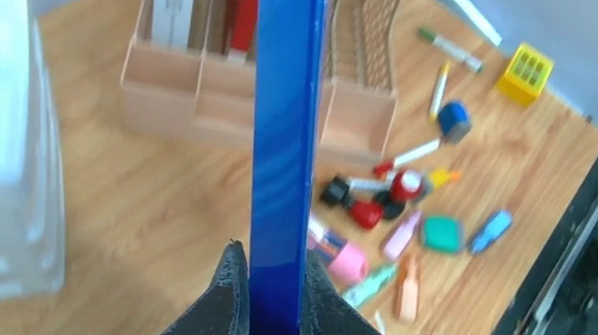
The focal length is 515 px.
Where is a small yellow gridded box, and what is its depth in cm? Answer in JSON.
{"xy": [526, 74], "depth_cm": 82.0}
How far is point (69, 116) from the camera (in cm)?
61.8
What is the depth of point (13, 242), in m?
0.402
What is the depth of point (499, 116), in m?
0.806
